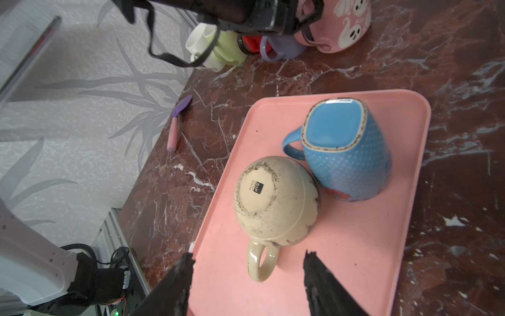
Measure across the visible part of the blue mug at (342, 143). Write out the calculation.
Actual size ≈ 10.7 cm
Endpoints: (308, 113), (387, 182)
Size in the image = √((387 - 308)² + (182 - 113)²) = 105 px
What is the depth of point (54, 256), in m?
0.286
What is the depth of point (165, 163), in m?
0.535
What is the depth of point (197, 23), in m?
0.697
